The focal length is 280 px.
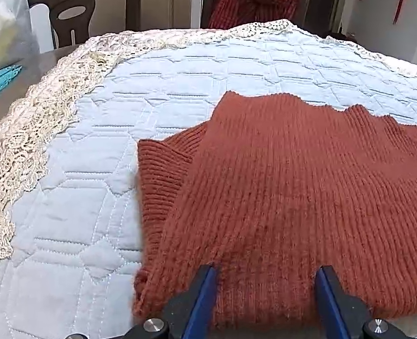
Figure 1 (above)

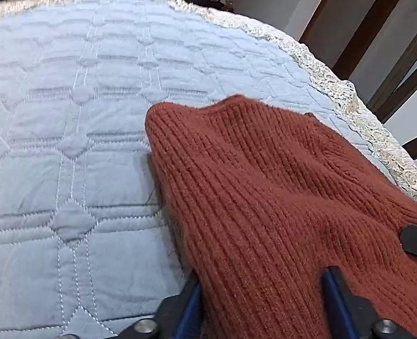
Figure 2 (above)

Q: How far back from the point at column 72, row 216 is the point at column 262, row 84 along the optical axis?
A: 17.0 cm.
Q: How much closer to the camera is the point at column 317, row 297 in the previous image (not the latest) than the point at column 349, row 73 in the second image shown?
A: 260.1 cm.
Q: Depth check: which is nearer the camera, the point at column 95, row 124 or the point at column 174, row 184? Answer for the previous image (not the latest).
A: The point at column 174, row 184.
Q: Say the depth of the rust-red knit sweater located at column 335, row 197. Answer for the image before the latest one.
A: 15.0 cm.
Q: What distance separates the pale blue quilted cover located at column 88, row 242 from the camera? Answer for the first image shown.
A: 15.4 cm.
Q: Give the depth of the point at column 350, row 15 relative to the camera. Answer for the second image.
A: 236.4 cm.
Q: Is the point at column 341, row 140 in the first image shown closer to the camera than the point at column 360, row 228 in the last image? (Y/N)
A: N.
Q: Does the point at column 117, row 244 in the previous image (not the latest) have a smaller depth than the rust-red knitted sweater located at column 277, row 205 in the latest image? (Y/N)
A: N.
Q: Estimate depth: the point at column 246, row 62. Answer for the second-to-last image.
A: 35.6 cm.
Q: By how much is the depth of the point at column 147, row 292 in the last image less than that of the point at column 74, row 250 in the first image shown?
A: 2.9 cm.
